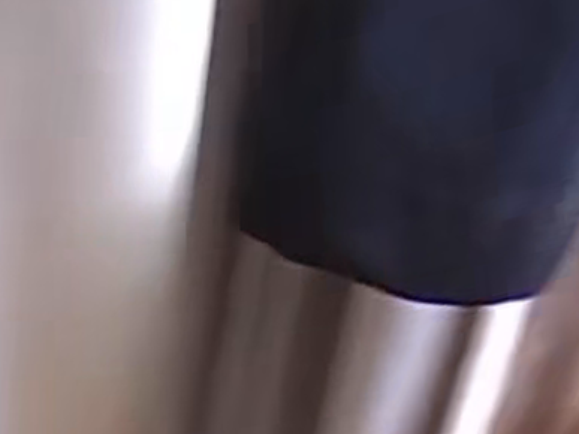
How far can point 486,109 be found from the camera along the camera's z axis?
238mm

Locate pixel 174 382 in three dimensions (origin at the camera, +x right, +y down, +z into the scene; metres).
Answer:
(-0.202, 0.293, 1.964)

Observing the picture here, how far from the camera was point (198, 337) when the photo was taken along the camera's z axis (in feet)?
6.352

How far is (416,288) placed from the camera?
9.63 inches

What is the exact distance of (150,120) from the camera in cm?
159.3

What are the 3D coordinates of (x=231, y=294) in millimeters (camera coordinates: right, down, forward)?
(-100, 131, 1914)

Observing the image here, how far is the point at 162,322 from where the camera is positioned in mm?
1892

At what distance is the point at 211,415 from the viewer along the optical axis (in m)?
2.015

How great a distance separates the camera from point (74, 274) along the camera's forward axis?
1.774 meters

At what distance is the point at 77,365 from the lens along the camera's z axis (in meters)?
1.879

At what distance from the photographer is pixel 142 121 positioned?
1.589 m

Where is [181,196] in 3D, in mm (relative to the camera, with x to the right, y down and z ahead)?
(-170, -32, 1765)
